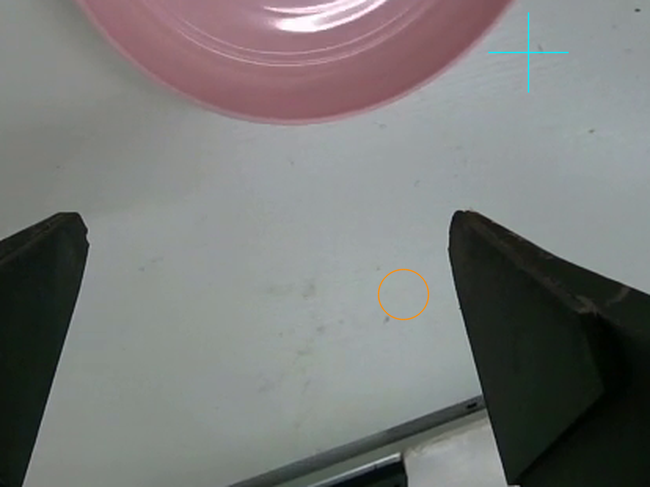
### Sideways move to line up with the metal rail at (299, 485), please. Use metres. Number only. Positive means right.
0.015

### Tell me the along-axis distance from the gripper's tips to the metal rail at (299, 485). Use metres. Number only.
0.013

